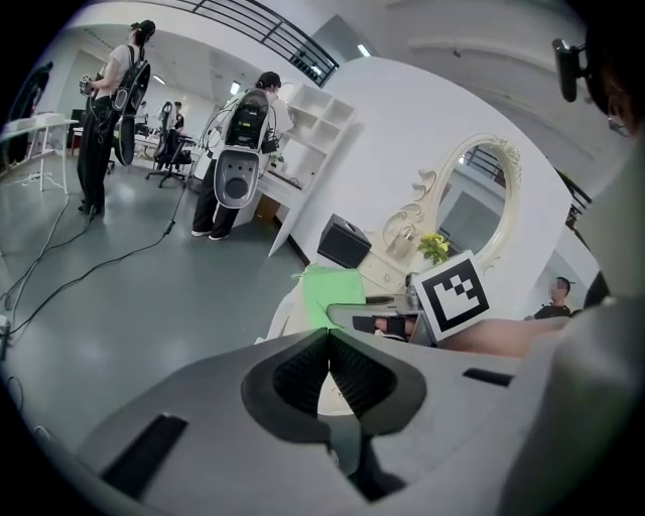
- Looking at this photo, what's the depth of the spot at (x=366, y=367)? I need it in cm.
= 6.5
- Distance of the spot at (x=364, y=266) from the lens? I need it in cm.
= 44.2
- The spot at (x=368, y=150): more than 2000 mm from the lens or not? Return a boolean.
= false
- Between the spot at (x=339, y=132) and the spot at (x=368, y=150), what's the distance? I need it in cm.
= 38.0
